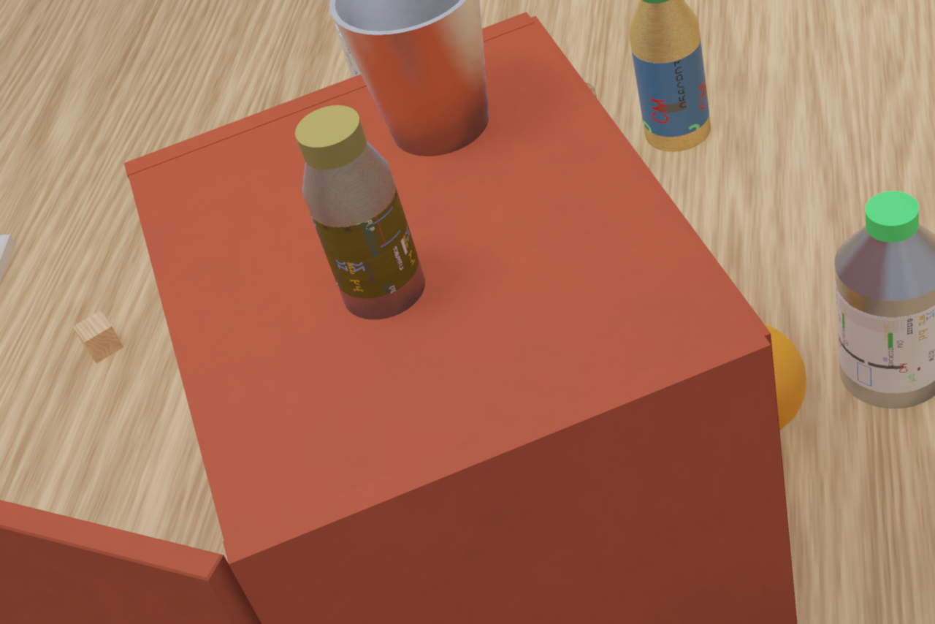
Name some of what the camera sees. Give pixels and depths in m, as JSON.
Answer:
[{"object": "cup", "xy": [421, 68], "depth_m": 0.740}, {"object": "cube", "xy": [98, 337], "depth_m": 1.082}]

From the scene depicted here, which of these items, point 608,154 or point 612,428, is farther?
point 608,154

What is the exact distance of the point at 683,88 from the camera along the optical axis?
1.084 metres

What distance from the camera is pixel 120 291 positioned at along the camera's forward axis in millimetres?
1149

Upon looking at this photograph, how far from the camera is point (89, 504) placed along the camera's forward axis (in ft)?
3.257

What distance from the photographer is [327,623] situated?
666mm

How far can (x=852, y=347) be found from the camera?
2.913ft

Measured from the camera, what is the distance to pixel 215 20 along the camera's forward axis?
1412 millimetres

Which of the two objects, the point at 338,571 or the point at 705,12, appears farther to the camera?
the point at 705,12

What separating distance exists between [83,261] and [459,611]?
613 mm

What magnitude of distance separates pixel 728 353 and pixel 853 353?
27.5 cm

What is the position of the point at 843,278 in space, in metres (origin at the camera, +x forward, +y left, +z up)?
(0.858, -0.224, 0.020)

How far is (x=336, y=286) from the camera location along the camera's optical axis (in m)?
0.732

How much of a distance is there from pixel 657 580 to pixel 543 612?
62mm

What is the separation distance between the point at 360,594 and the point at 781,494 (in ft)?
0.711

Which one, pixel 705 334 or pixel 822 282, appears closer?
pixel 705 334

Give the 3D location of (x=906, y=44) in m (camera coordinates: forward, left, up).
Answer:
(1.160, -0.354, 0.216)

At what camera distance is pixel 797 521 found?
0.862 metres
